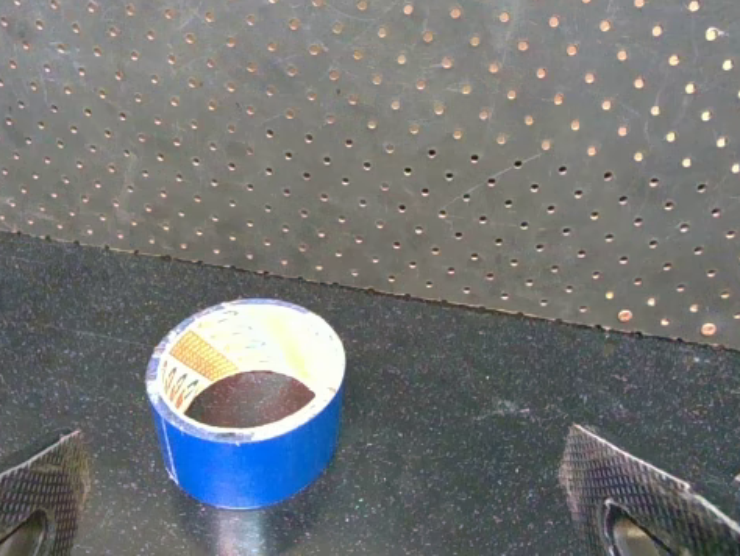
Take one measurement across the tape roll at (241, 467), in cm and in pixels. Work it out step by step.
Actual span ~ 9.8 cm
Opposite edges: (245, 300), (245, 508)
Span in pixels = 508 - 300 = 208 px
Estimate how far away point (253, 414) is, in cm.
26.8
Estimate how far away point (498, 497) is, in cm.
23.5
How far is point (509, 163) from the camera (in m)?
0.300
